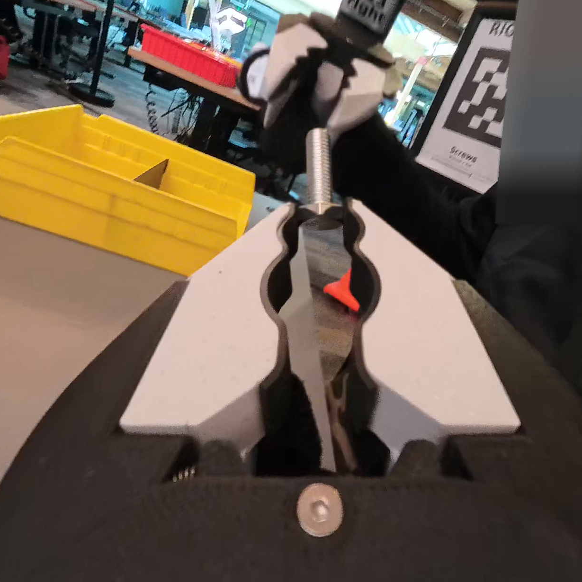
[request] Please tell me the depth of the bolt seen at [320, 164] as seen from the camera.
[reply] Its depth is about 135 mm.
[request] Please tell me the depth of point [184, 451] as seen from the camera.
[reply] Its depth is about 66 mm.
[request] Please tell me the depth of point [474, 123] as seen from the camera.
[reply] Its depth is about 623 mm.
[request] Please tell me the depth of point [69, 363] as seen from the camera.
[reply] Its depth is about 340 mm.
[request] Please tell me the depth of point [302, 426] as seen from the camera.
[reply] Its depth is about 364 mm.
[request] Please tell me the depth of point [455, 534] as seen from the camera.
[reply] Its depth is about 49 mm.
